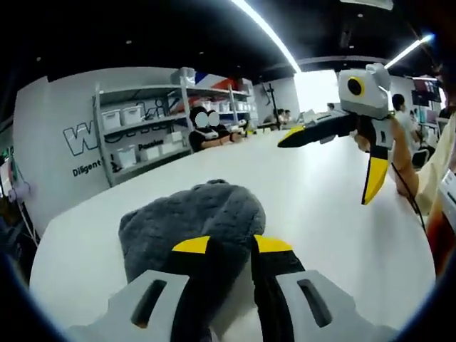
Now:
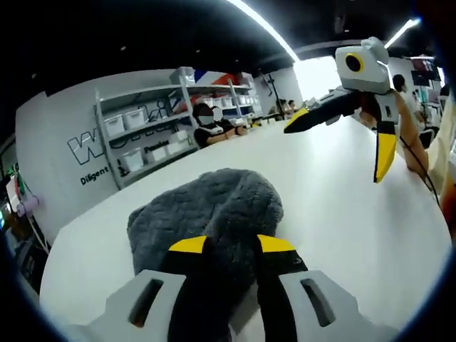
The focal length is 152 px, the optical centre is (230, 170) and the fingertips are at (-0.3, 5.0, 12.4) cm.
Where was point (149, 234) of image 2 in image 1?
[141, 240]
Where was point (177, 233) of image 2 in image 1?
[168, 242]
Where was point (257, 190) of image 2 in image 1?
[244, 206]
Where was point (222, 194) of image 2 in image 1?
[213, 208]
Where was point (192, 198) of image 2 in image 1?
[184, 210]
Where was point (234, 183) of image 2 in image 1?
[224, 198]
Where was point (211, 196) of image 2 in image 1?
[202, 209]
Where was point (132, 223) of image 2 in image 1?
[124, 226]
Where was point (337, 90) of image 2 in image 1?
[335, 111]
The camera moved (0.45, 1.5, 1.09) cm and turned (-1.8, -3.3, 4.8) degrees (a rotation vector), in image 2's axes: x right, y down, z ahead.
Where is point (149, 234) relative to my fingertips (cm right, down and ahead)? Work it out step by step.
Same point in image 1: (141, 240)
Lens distortion: too large to triangulate
Depth by eye: about 18.2 cm
Right of the camera: about -11.6 cm
Down from the camera: about 9.1 cm
From the fingertips = (right, down, depth) - fingertips = (-11.6, 9.1, 18.2) - (-0.3, 5.0, 12.4) = (-11.3, 4.1, 5.8) cm
Would the fingertips close on that exact spot? no
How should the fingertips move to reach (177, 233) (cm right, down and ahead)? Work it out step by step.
Same point in image 1: (168, 242)
Lens distortion: too large to triangulate
Depth by eye: about 16.8 cm
Right of the camera: about -6.6 cm
Down from the camera: about 7.7 cm
From the fingertips = (right, down, depth) - fingertips = (-6.6, 7.7, 16.8) - (-0.3, 5.0, 12.4) = (-6.3, 2.7, 4.4) cm
Would the fingertips close on that exact spot? no
